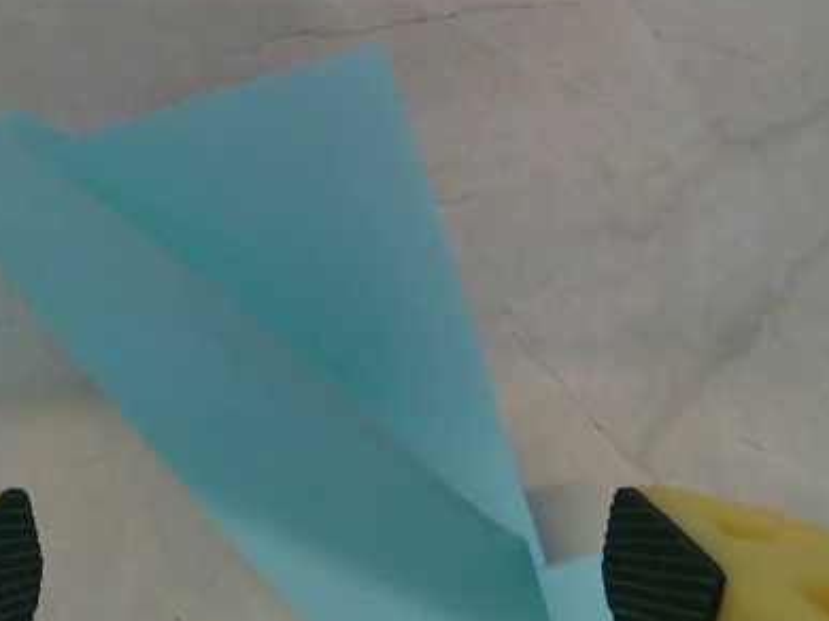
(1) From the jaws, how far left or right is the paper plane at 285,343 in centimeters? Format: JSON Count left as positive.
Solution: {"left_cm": 0.6}
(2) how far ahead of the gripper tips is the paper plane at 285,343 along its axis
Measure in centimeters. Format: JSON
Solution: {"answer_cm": 6.3}
